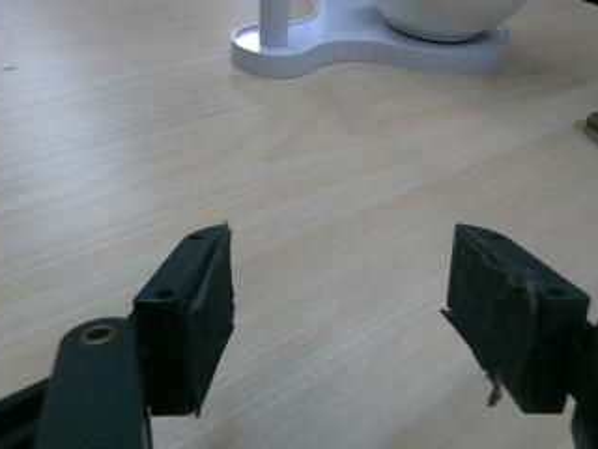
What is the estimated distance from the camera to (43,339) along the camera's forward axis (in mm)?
129

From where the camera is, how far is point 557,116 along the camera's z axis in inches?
10.66

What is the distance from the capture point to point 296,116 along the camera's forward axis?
0.24 metres

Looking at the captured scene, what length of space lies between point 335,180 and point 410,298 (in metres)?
0.07

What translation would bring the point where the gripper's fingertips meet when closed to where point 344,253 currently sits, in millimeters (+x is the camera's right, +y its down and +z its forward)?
(6, 4, 53)

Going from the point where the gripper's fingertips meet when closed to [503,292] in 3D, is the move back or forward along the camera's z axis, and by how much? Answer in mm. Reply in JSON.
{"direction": "back", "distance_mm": 36}

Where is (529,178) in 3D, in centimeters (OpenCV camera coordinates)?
(12.6, -2.5, 21.6)

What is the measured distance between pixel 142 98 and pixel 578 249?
24.1cm

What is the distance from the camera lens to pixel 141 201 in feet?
0.58

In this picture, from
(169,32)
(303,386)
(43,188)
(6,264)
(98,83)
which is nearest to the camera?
(303,386)

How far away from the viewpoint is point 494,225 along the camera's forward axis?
0.19 meters

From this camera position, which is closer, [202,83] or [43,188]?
[43,188]

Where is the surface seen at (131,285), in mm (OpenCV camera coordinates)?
(-60, 22, 146)

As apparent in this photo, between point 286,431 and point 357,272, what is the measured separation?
65mm

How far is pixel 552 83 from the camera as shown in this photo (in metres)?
0.31

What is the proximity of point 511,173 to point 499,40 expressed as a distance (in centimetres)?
16.4

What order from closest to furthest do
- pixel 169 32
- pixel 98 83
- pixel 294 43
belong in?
pixel 98 83 → pixel 294 43 → pixel 169 32

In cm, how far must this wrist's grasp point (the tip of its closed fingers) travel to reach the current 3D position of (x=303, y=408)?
4.9

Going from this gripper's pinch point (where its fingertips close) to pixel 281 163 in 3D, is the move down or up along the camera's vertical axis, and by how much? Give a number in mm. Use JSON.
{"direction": "up", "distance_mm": 38}

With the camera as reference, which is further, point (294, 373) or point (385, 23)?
point (385, 23)

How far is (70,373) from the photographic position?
0.06 meters

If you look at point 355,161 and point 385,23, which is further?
point 385,23

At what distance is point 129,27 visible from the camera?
0.31 m

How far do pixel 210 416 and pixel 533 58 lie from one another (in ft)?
1.23

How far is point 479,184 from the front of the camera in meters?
0.21

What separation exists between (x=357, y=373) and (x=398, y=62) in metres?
0.24

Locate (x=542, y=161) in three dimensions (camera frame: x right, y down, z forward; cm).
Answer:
(14.1, -3.6, 22.9)
